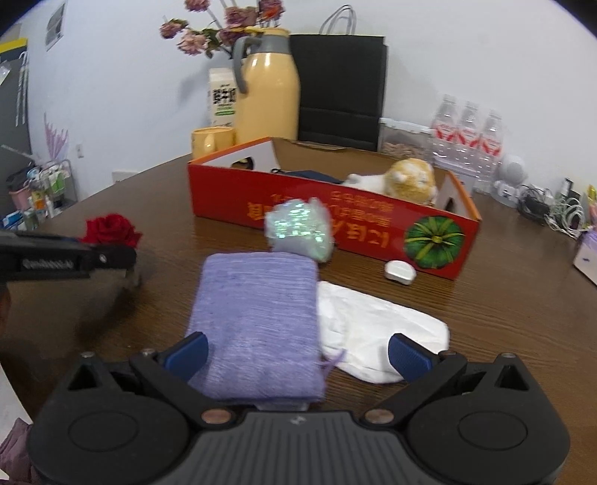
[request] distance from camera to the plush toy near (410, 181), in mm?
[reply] 273mm.
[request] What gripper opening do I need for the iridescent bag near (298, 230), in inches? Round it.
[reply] 2in.
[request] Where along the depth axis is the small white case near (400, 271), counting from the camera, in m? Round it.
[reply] 0.24m.
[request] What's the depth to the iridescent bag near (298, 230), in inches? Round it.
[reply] 9in.
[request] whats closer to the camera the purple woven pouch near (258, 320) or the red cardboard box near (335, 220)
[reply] The purple woven pouch.
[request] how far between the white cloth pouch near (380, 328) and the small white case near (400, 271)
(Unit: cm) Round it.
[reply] 8cm.
